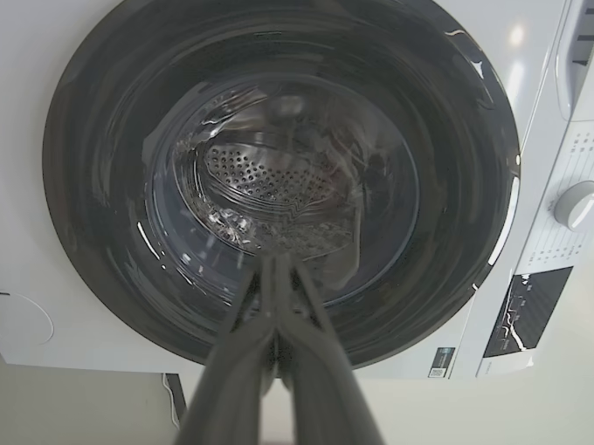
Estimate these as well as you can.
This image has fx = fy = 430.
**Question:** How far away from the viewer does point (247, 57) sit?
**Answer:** 41.1 cm.

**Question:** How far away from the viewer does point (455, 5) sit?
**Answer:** 39.2 cm.

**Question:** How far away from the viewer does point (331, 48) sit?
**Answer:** 40.2 cm.

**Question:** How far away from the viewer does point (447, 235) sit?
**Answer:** 49.8 cm.

